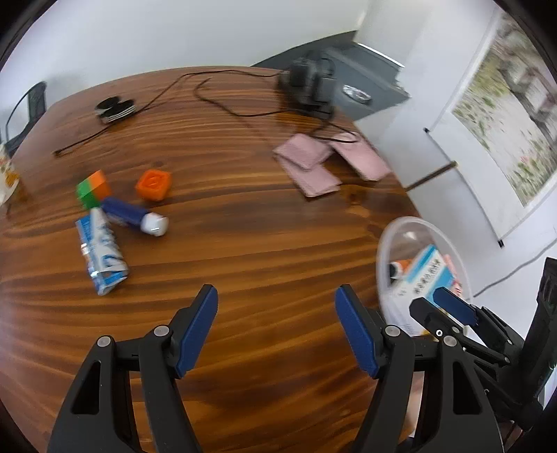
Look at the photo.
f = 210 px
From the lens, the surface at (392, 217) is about 31.4cm away.
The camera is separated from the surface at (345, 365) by 18.4cm.
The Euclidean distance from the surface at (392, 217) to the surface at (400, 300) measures 16.9cm.
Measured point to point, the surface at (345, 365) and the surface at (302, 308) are 8.0cm apart.
